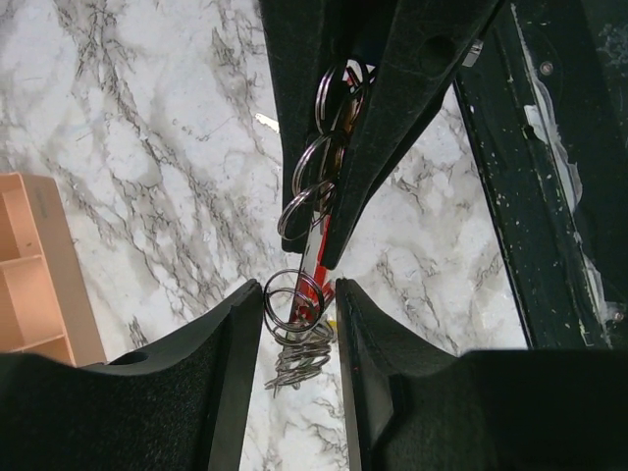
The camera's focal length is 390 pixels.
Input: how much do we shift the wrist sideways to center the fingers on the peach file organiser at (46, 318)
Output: 27cm to the left
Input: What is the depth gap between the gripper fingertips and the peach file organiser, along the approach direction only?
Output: 11cm
